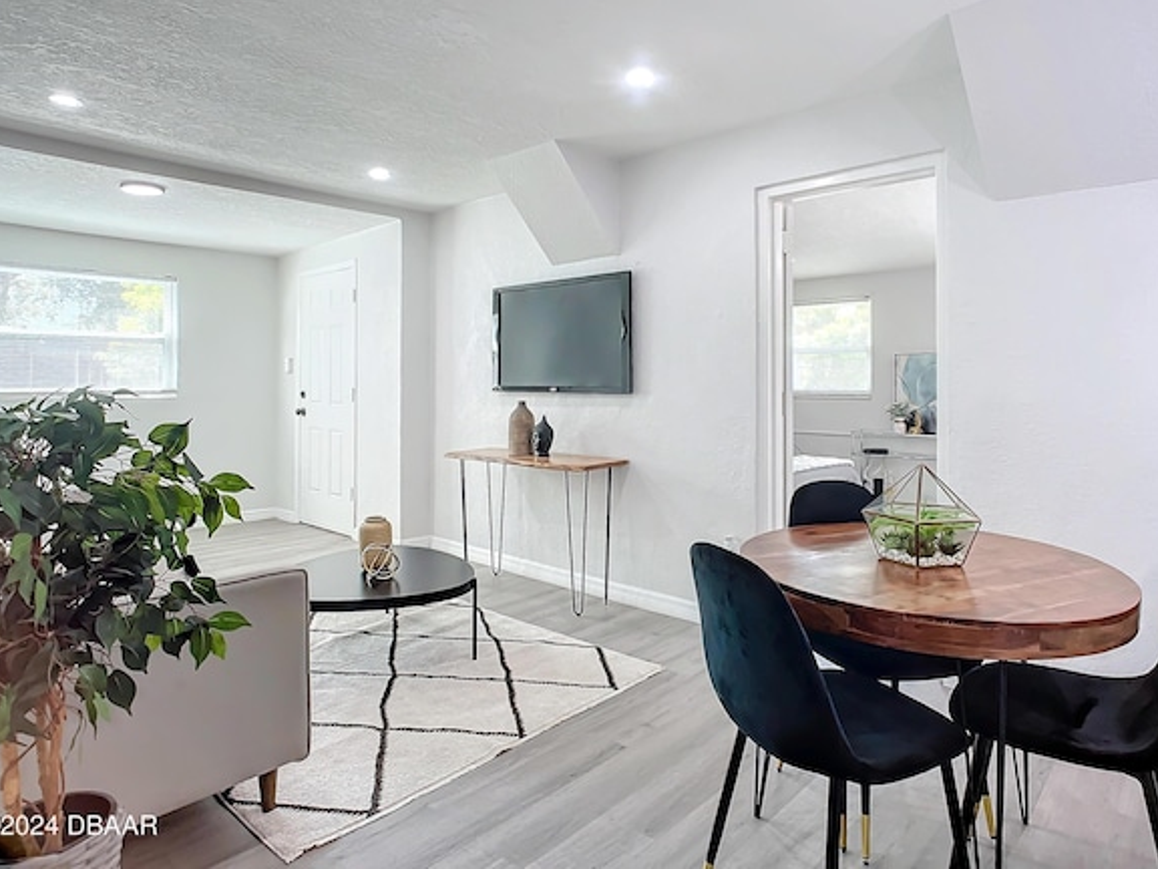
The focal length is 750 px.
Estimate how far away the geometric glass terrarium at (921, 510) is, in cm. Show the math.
Opposite edges: (886, 489), (961, 566)
Physical span ≈ 26.0 cm
Span in pixels = sqrt((961 - 886)^2 + (566 - 489)^2) = 107 px
Distance = focal length * physical span / span in pixels = 750 * 26.0 / 107 = 182.2 cm
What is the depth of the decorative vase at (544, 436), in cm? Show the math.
Opposite edges: (543, 415), (543, 457)
Physical span ≈ 23.6 cm
Span in pixels = 457 - 415 = 42 px
Distance = focal length * physical span / span in pixels = 750 * 23.6 / 42 = 421.4 cm
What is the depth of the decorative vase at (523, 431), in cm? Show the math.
Opposite edges: (521, 400), (521, 456)
Physical span ≈ 32.6 cm
Span in pixels = 456 - 400 = 56 px
Distance = focal length * physical span / span in pixels = 750 * 32.6 / 56 = 436.6 cm
